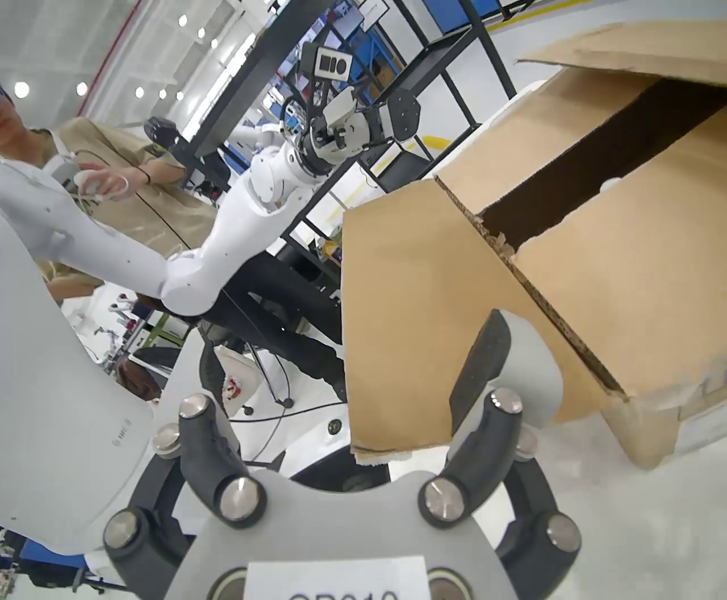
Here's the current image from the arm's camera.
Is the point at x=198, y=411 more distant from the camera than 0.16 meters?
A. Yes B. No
B. No
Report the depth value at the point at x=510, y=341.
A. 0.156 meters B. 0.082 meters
B. 0.082 meters
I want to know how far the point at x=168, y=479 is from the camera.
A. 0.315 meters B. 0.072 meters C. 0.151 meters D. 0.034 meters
B. 0.072 meters
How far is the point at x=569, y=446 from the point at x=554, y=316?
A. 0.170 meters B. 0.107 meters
A. 0.170 meters
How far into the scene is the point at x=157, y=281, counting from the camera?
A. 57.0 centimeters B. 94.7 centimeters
A. 57.0 centimeters
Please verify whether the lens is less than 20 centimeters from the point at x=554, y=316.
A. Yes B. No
A. Yes
